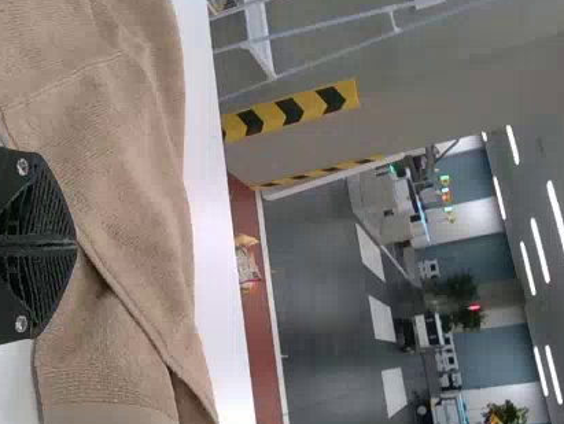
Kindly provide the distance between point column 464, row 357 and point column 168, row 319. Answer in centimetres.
Roughly 1305.1 cm in a straight line.
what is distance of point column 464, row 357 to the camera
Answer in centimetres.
Looks like 1229.1 cm.
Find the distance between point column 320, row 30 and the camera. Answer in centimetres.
That's 248.6 cm.
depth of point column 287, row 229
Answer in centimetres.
Somewhere near 385.2 cm.
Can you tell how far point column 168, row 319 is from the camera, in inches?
Roughly 14.7 in from the viewpoint.
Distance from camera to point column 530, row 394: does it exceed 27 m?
No.
